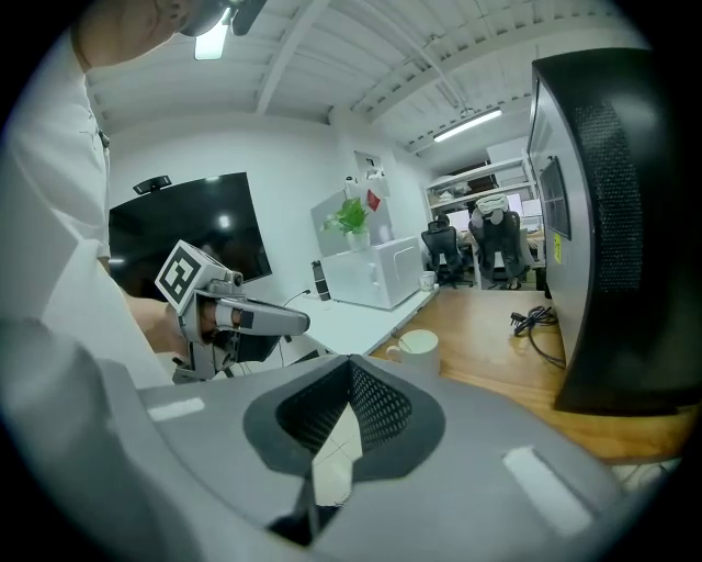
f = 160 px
Q1. What's the depth of pixel 482,183 in this frame?
A1. 119.4 in or so.

Q2. Pixel 230,236 or pixel 372,398: which one is farther away from the camera?
A2. Pixel 230,236 lies farther out.

Q3. Locate a mug and estimate the distance from the camera (inches). (Use "skip" if it's out of view.)
A3. 417,345, 12.3 in

